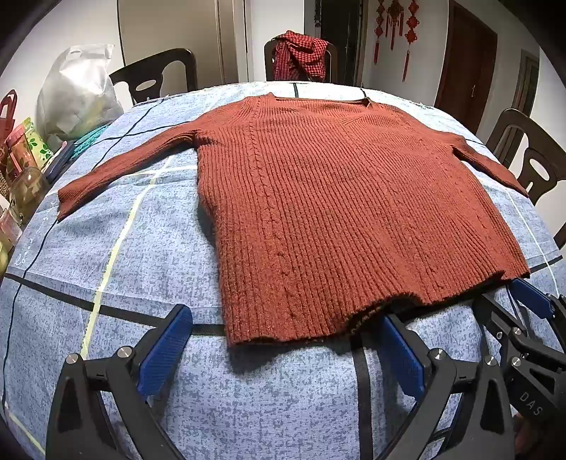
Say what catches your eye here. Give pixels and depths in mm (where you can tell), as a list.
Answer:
- rust-red ribbed knit sweater [336, 198]: 153 mm
- blue patterned tablecloth [106, 248]: 139 mm
- red checked cloth [301, 57]: 759 mm
- white plastic bag [78, 95]

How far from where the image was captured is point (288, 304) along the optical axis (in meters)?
0.11

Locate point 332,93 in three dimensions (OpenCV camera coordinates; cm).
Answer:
(10.8, -30.4, 35.9)

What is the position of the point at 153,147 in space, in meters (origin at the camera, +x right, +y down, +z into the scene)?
(-0.158, -0.119, 0.220)

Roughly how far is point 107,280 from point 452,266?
251 mm

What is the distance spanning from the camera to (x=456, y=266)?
116 mm

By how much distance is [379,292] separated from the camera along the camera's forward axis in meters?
0.10

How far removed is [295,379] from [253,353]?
0.03 m

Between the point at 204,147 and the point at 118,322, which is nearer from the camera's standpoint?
the point at 118,322

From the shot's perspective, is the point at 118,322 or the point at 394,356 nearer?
the point at 394,356

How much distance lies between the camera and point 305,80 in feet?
2.85

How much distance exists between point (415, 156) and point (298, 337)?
231 mm

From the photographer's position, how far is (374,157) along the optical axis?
190 millimetres

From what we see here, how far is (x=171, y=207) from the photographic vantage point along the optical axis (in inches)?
6.59

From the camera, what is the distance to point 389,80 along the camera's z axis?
186.1 cm

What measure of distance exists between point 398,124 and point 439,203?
19.0cm

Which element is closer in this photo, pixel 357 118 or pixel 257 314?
pixel 257 314

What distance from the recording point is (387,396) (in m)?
0.09
